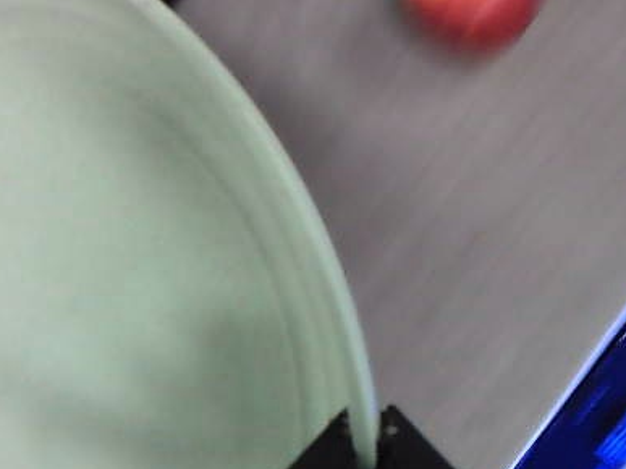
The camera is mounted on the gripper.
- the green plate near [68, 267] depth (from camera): 173mm.
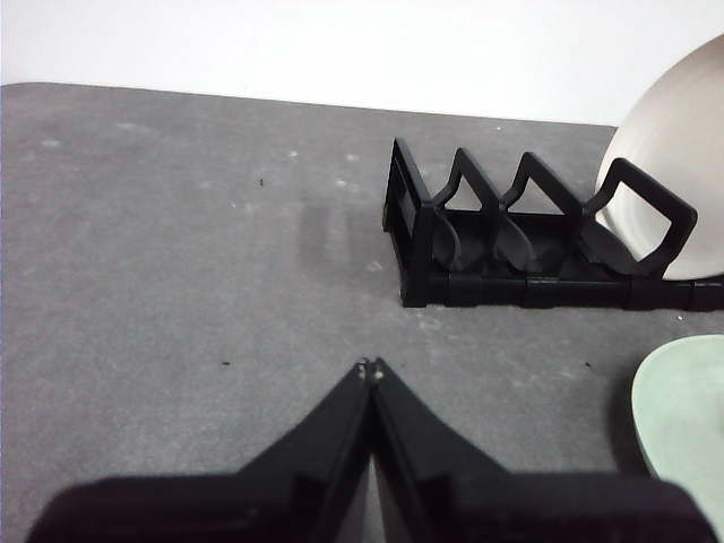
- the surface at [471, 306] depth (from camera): 350mm.
